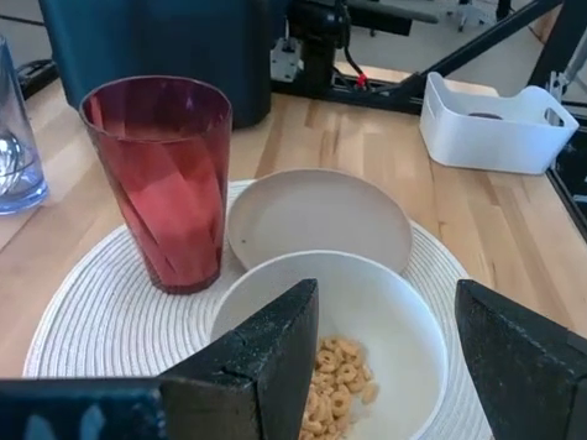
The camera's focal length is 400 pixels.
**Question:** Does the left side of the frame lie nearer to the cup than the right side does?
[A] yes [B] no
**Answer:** [A]

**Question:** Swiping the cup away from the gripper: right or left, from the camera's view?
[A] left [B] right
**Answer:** [A]

